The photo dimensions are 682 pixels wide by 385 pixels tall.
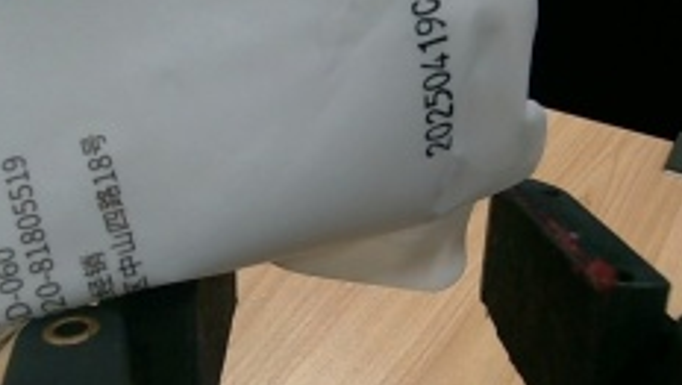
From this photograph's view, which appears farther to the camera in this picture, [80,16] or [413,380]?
[413,380]

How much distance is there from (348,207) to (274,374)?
16.9cm

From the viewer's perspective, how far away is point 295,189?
0.059 meters

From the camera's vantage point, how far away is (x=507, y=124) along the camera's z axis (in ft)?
0.219

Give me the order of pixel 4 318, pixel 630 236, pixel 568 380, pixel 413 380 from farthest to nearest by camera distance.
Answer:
pixel 630 236 > pixel 413 380 > pixel 568 380 > pixel 4 318

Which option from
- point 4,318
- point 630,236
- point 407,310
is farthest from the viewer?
point 630,236

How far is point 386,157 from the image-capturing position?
6.1 cm

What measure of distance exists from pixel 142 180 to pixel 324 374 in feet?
0.576

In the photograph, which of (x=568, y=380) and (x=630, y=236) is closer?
(x=568, y=380)

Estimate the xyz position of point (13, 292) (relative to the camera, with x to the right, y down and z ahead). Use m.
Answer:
(-0.029, 0.009, 0.055)

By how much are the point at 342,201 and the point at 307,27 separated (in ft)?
0.054

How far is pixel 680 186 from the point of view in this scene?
1.076ft

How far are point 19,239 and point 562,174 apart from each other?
0.311 m

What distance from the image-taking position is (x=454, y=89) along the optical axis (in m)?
0.062

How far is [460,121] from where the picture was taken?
0.063m

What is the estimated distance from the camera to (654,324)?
0.071 meters

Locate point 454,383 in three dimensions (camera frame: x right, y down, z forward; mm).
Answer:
(38, 65, 218)

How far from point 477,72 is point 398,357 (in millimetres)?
179

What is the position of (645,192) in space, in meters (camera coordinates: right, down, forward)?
(0.148, 0.000, 0.322)

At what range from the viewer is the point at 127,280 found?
2.24 inches

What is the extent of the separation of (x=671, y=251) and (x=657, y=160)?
80mm

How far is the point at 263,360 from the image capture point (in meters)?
0.223
